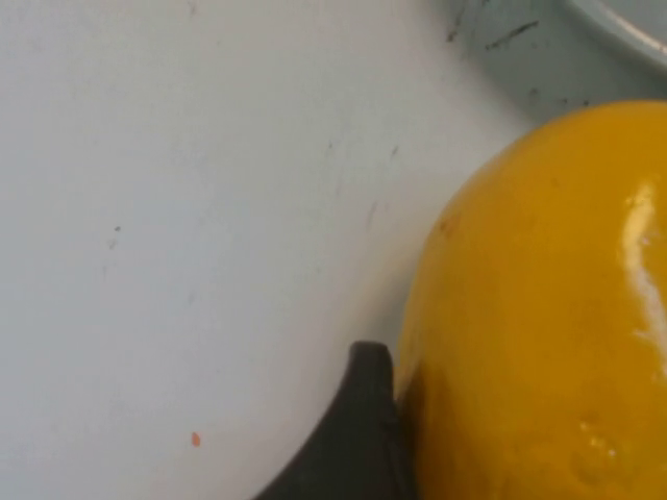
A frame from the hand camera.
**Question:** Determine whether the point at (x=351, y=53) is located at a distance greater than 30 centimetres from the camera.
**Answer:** No

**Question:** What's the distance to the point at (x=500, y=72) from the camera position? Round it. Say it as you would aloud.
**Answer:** Eighteen centimetres

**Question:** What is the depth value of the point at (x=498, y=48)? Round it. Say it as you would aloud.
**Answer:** Eighteen centimetres

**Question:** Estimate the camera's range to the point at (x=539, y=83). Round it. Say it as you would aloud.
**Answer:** Eighteen centimetres

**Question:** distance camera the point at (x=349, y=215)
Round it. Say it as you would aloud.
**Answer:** Eighteen centimetres

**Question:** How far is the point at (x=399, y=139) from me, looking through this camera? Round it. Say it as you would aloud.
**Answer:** Eighteen centimetres

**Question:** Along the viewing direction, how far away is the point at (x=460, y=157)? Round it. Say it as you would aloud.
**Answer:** Eighteen centimetres

